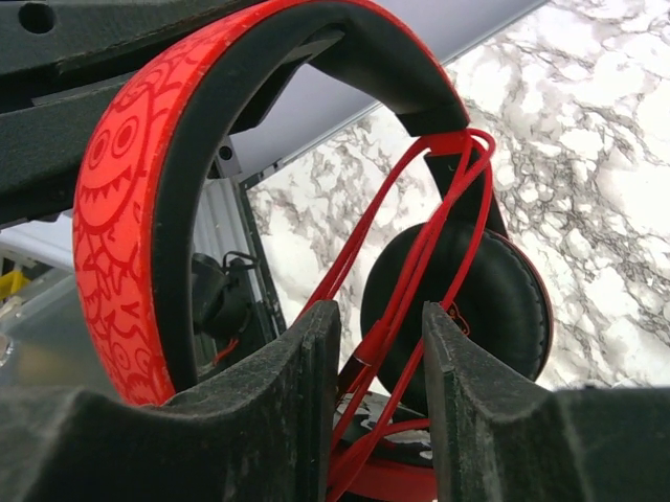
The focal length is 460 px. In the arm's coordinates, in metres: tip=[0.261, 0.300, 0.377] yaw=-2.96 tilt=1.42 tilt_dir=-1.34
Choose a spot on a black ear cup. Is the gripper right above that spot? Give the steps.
Black ear cup: at (499, 313)
Where the gripper would land: (517, 450)
Gap right in the picture ≈ 0.032 m, ignoring height (the point only appears left of the landing spot because of the viewpoint)
Gap up in the picture ≈ 0.014 m
Picture right, in the arm's axes = (cos(yaw), sin(yaw)) = (cos(-2.96), sin(-2.96)) = (-0.984, -0.181)
Picture up, in the arm's axes = (-sin(yaw), cos(yaw)) = (0.181, -0.984)
Move = gap right × picture right + gap up × picture up = 0.032 × (-0.984, -0.181) + 0.014 × (0.181, -0.984) = (-0.029, -0.020) m
New position = tip + move = (0.261, 0.300) + (-0.029, -0.020) = (0.232, 0.280) m
Distance to move = √((-0.029)² + (-0.020)²) = 0.035 m
Lined up (within 0.02 m)? 0.035 ≥ 0.02, so no
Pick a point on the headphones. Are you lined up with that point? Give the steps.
Headphones: at (200, 94)
Where the gripper would land: (517, 450)
Gap right in the picture ≈ -0.010 m
Gap up in the picture ≈ 0.018 m
Picture right, in the arm's axes = (cos(yaw), sin(yaw)) = (cos(-2.96), sin(-2.96)) = (-0.984, -0.181)
Picture up, in the arm's axes = (-sin(yaw), cos(yaw)) = (0.181, -0.984)
Move = gap right × picture right + gap up × picture up = -0.010 × (-0.984, -0.181) + 0.018 × (0.181, -0.984) = (0.013, -0.016) m
New position = tip + move = (0.261, 0.300) + (0.013, -0.016) = (0.274, 0.284) m
Distance to move = √(0.013² + (-0.016)²) = 0.021 m
Lined up (within 0.02 m)? 0.021 ≥ 0.02, so no
